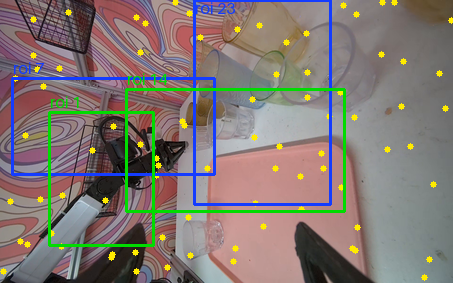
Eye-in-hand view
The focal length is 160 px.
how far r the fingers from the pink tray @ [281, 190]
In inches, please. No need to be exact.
Approximately 9 inches
